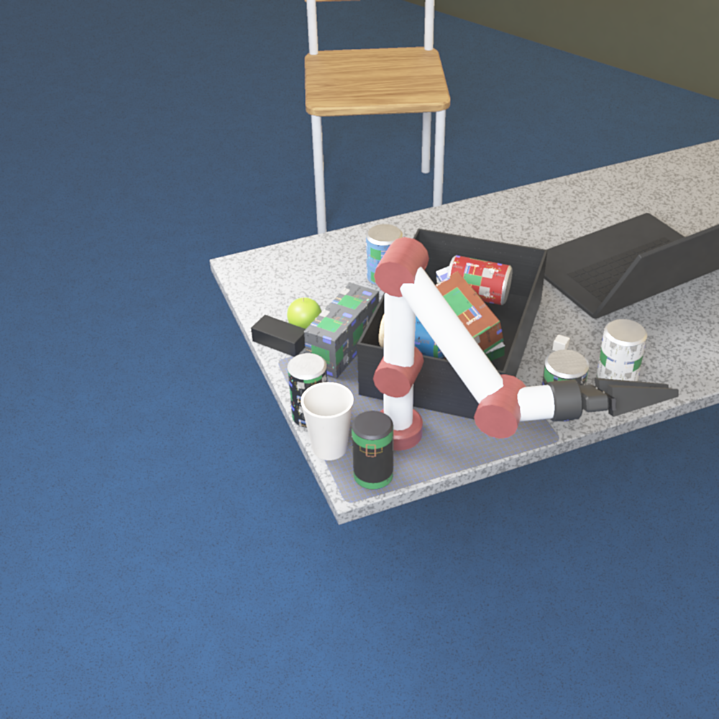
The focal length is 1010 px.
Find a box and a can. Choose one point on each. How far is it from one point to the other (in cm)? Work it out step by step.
Box: at (472, 311), depth ≈ 176.4 cm
Can: at (484, 277), depth ≈ 185.0 cm
Difference across the image ≈ 7.3 cm
Depth difference = 185.0 - 176.4 = 8.6 cm
Total distance = √(difference across the image² + depth difference²) = √(7.3² + 8.6²) = 11.3 cm
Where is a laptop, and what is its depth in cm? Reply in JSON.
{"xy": [615, 252], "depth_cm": 214.0}
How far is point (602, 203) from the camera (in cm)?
231.0
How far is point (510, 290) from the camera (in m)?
2.045
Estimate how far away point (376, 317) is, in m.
1.830
